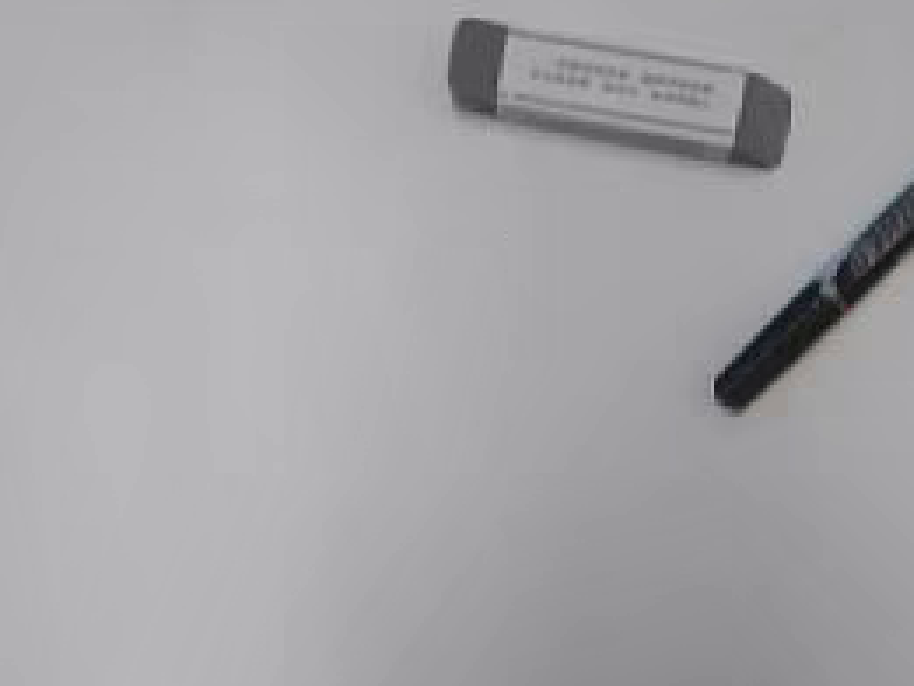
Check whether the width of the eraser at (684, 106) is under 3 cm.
Yes
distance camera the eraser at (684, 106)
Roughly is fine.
Approximately 32 cm
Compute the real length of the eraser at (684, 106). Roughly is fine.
Approximately 7 cm
